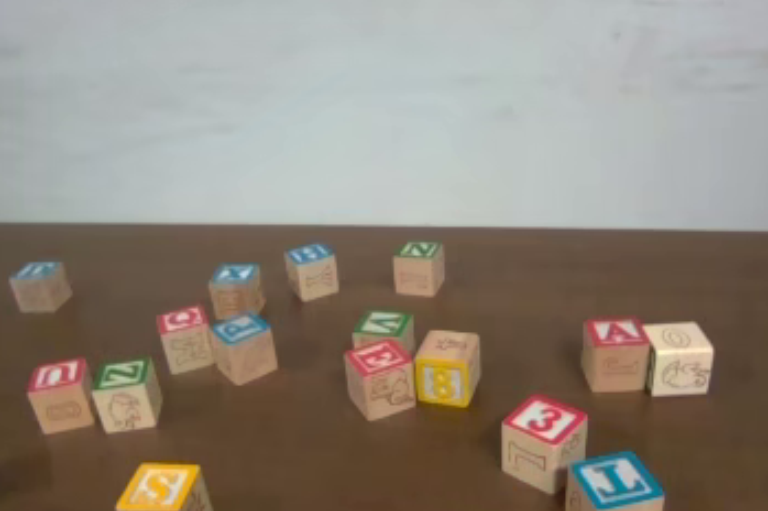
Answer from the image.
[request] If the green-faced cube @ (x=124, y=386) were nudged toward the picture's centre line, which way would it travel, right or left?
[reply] Right
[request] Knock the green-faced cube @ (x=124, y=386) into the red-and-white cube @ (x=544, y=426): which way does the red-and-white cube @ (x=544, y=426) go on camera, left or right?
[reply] Right
